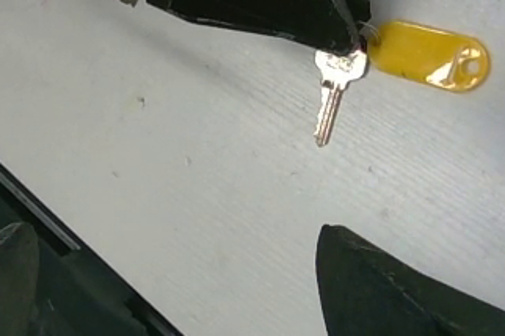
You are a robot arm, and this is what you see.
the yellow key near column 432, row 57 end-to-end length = 4.9 centimeters
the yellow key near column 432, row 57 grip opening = 2.2 centimeters
